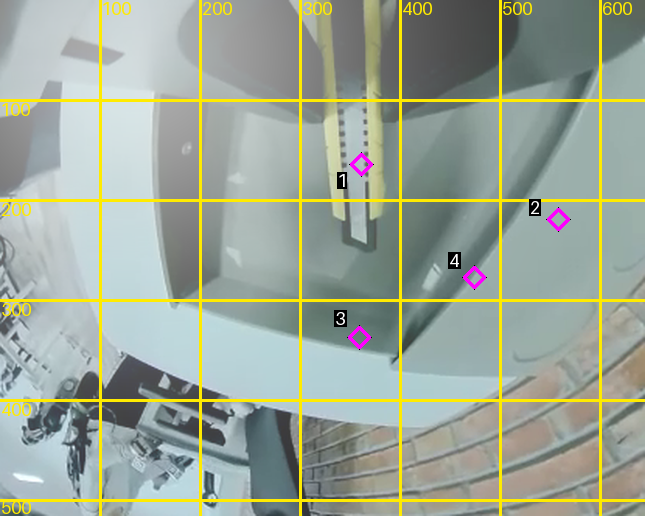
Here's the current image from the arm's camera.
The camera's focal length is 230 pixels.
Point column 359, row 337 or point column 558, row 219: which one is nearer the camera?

point column 558, row 219

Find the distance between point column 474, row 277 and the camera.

10 centimeters

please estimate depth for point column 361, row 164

10 centimeters

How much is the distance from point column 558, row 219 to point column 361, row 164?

10 centimeters

